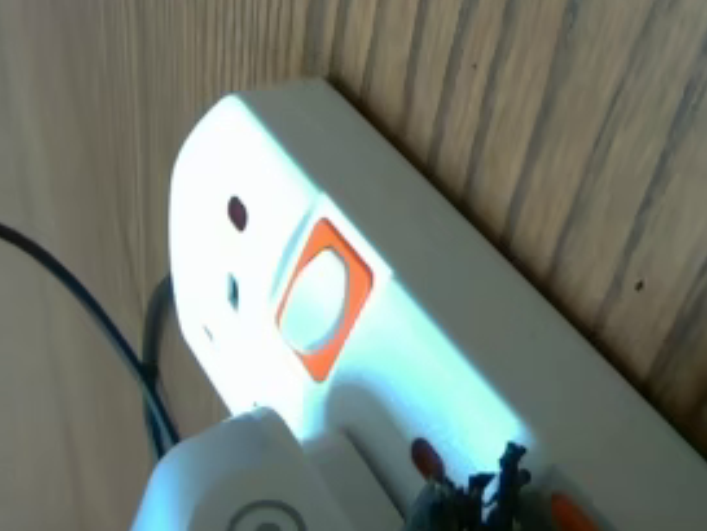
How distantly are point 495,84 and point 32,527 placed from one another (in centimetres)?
65.9

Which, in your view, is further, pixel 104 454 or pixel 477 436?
pixel 104 454

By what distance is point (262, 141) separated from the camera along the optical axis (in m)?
0.141

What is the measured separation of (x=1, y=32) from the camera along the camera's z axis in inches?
15.24

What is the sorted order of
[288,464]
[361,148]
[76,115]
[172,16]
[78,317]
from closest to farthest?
[288,464] < [361,148] < [172,16] < [76,115] < [78,317]

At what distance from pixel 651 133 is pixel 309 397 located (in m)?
0.070

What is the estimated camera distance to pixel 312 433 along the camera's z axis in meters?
0.138

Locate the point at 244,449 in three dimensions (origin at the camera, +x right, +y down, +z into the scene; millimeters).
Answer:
(-13, 24, 114)

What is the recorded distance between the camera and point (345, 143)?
141 mm

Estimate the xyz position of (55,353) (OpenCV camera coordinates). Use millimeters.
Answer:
(-167, 49, 521)

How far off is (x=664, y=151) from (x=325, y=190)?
5.6 centimetres

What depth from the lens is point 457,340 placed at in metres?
0.112

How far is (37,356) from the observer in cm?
56.3

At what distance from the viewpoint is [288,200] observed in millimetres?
136

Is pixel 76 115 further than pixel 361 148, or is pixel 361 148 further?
pixel 76 115

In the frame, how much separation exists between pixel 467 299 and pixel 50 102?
273 millimetres

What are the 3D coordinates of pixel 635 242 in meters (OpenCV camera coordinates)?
(0.035, -0.003, 0.101)

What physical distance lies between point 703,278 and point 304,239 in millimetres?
62

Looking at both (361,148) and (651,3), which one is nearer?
(651,3)

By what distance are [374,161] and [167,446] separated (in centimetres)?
24.1

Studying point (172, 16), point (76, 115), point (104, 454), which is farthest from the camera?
point (104, 454)

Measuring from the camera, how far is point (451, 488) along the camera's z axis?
0.104m

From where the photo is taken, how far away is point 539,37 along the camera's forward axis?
0.105m
